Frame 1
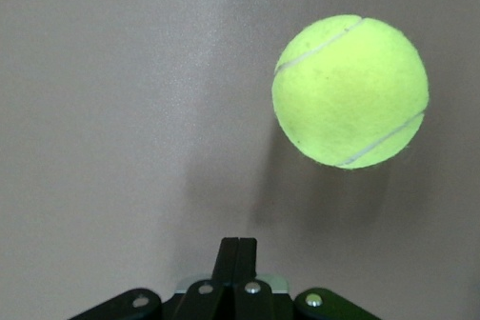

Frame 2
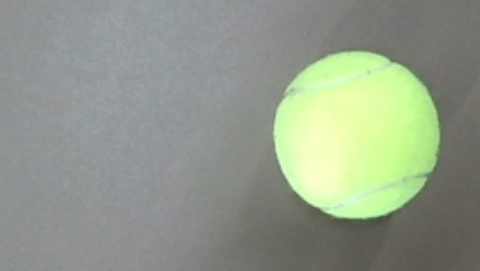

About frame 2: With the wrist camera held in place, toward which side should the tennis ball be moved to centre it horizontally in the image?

left

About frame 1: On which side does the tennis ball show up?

right

